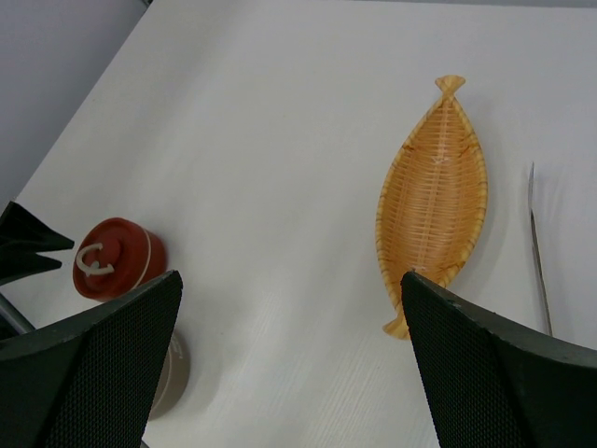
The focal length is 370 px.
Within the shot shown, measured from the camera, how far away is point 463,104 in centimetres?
44.6

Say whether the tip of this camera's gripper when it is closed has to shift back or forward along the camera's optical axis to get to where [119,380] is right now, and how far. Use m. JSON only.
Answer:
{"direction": "back", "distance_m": 0.050}

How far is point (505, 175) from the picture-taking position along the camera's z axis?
1.297ft

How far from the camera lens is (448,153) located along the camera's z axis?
1.358 feet

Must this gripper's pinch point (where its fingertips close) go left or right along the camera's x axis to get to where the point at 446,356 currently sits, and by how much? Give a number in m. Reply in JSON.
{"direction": "right", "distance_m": 0.048}

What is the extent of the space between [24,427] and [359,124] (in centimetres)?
47.9

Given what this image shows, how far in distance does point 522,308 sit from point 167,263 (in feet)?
1.452

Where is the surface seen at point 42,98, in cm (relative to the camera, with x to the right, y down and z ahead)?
(-55.5, -27.9, 78.2)

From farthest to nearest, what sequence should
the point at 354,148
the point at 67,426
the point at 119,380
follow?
1. the point at 354,148
2. the point at 119,380
3. the point at 67,426

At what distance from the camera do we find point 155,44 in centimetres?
76.5

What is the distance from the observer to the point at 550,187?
1.226 ft

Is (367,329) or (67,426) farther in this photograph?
(367,329)

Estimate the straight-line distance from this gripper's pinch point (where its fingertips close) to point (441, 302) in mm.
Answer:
60

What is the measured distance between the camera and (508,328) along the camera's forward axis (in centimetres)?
9.1

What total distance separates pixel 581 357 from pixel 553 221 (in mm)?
352

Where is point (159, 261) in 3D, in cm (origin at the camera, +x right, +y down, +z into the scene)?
(-19.4, 4.9, 51.1)

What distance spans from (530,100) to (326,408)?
411 mm

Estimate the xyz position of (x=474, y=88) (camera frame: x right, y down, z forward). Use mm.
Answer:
(217, -172, 448)

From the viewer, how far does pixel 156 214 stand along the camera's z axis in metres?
0.574

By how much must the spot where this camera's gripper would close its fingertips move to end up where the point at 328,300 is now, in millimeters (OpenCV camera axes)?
(38, 63, 268)

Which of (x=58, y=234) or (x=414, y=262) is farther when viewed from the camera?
(x=58, y=234)

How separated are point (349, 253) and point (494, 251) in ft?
0.501

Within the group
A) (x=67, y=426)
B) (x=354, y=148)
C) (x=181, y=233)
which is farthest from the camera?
(x=181, y=233)

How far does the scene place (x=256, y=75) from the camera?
1.989 ft

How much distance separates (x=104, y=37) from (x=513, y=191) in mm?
914

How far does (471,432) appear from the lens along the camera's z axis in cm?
9.3
